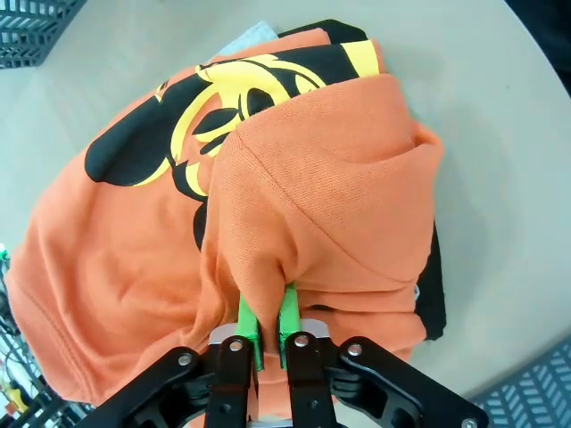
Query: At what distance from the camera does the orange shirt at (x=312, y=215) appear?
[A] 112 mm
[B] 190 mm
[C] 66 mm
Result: [A]
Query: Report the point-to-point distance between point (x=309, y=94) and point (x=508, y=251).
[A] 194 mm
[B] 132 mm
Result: [A]
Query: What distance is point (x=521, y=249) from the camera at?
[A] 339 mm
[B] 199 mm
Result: [B]
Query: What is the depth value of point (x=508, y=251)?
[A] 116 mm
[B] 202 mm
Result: [B]
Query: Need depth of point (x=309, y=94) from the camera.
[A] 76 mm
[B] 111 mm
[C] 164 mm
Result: [B]
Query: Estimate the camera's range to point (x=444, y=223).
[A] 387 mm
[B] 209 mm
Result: [B]
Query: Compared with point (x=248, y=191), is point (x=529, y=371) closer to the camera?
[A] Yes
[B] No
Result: [B]
